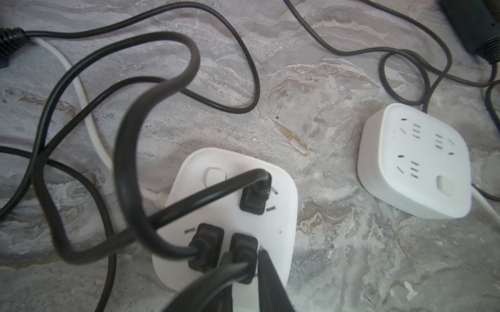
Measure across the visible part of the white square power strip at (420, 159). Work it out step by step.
Real size ≈ 9.7 cm
Opposite edges: (399, 209), (438, 120)
Size in pixels = √((438 − 399)² + (209 − 120)²) = 97 px
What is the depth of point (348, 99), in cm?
21.1
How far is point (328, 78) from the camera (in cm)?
21.7
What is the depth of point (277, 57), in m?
0.215
